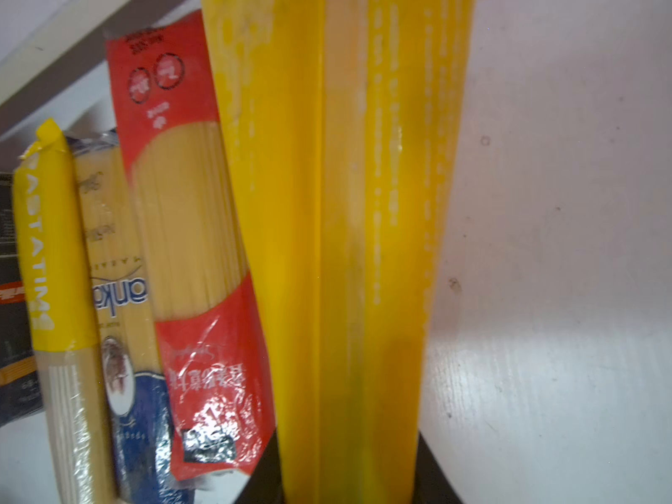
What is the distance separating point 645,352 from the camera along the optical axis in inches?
4.86

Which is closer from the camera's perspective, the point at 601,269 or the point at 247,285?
the point at 601,269

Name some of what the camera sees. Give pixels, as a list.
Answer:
- bag [346, 218]

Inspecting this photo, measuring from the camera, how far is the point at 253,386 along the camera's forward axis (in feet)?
0.60

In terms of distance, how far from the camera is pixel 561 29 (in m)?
0.13

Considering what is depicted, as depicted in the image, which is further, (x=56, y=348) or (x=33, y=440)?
(x=33, y=440)

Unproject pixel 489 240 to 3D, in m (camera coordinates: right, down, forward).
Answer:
(0.080, -0.006, 0.144)

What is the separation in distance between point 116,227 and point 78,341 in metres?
0.09

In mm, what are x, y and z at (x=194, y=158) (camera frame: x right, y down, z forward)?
(-93, -57, 188)

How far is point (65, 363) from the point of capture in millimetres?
228

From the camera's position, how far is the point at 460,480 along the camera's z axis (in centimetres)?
15.6

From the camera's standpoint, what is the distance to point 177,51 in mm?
183

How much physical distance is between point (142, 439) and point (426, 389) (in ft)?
0.71

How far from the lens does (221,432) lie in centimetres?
18.5

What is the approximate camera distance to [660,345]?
0.398 feet

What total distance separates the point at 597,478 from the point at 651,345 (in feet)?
0.21

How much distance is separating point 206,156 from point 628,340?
9.79 inches

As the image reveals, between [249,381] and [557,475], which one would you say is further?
[249,381]
